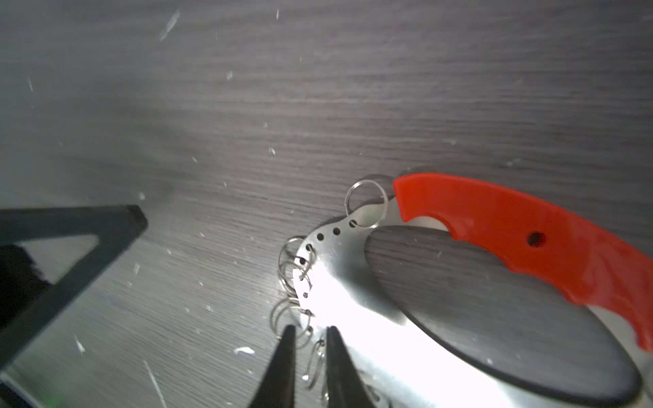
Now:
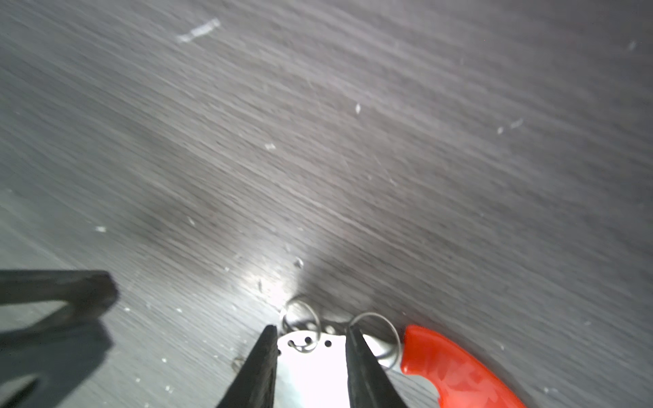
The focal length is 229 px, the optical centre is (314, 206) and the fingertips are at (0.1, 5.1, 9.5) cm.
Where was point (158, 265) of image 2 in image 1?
[182, 205]
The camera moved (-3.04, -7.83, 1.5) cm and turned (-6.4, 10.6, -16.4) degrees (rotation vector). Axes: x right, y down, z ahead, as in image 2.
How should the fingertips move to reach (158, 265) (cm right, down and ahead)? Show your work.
Same point in image 1: (182, 205)
Lens distortion: small
Corrected for the turn = (182, 205) rotated by (6.4, -10.6, 16.4) degrees = (126, 128)
Disparity in y = 128 − 265 = -137 px
Pixels from centre = 128 − 206 = -78 px
Depth = (focal length × move down − pixels from centre × move ahead) ÷ disparity = (229 × (-7.83) − (-78) × 1.5) ÷ (-137) = (-1793.07 − (-117)) ÷ (-137) = -1676.07 ÷ (-137) = 12.2 cm
Right of the camera ≈ -8.3 cm
Down from the camera ≈ 2.9 cm
From the fingertips = (right, down, depth) − fingertips = (-8.3, 2.9, 12.2) − (0.1, 5.1, 9.5) = (-8.4, -2.2, 2.7) cm
If I closed now, would that point be between the fingertips? no
